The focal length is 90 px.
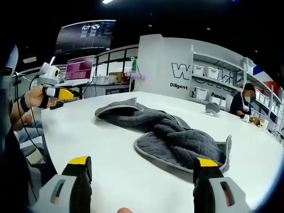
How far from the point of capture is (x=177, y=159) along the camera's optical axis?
0.16 meters

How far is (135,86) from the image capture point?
2899 millimetres

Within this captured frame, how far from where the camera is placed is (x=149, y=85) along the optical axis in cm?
275.0

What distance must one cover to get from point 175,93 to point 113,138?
8.837 ft

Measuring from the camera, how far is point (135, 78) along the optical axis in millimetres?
2457

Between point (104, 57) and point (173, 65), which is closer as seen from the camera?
point (173, 65)

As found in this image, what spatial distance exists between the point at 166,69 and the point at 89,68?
238.7 centimetres

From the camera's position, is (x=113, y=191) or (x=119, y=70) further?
(x=119, y=70)

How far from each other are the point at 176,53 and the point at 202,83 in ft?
3.84

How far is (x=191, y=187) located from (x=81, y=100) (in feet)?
2.42

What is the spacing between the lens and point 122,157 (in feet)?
0.54

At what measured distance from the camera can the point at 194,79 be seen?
2209mm

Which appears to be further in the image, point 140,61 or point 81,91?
point 140,61

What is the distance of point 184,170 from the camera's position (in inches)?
4.94

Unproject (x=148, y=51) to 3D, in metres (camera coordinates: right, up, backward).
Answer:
(0.173, 1.935, -2.430)

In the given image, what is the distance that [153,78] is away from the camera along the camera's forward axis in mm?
2644

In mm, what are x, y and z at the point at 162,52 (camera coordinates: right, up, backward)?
(575, 1846, -2301)
